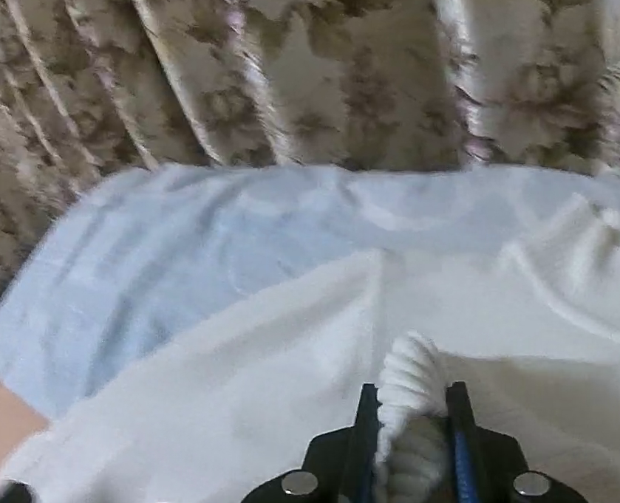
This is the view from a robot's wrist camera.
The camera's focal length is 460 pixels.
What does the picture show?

A black gripper holds a fold of white ribbed fabric on a white garment, with light blue cloth and a patterned curtain behind it.

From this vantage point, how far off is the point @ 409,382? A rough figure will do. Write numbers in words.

Eleven centimetres.

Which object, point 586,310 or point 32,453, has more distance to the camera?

Point 32,453.

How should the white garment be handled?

Grip the fabric gently and lift it slowly so it doesn't stretch or snag.

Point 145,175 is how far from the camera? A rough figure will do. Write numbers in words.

Forty-two centimetres.

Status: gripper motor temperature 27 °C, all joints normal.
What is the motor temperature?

The gripper motor temperature is 27 °C.

